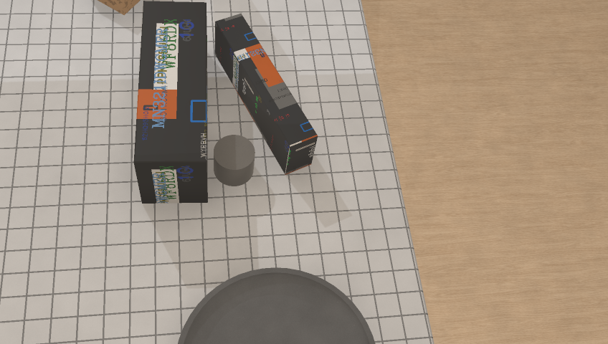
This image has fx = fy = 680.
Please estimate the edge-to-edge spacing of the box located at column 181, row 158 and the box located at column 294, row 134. 0.8 centimetres
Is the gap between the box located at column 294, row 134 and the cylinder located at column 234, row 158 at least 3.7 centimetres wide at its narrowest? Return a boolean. false
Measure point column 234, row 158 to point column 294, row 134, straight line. 5.8 centimetres
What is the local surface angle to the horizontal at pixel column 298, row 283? 28°
